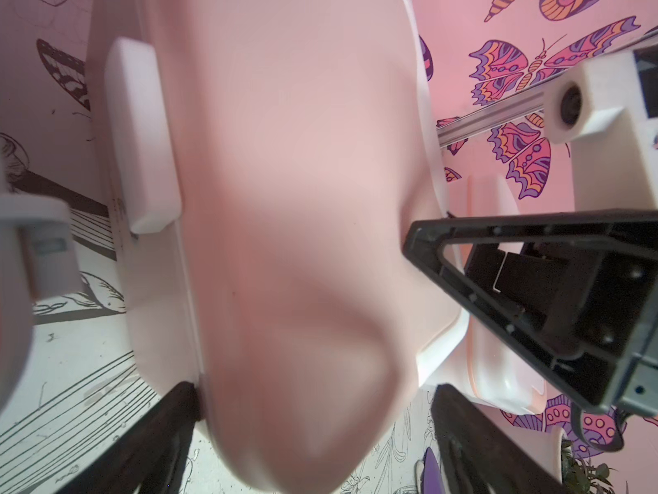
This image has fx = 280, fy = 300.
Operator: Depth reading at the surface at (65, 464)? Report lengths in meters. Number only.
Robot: 0.143
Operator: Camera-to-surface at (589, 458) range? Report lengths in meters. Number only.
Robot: 0.484
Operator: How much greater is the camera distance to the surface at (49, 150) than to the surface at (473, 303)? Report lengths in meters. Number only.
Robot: 0.036
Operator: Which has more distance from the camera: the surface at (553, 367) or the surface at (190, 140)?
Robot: surface at (553, 367)
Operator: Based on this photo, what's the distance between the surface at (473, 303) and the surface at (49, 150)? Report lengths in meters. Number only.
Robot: 0.236
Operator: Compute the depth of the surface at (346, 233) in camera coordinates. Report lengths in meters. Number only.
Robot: 0.092
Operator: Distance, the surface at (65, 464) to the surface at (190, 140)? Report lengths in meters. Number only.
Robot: 0.186
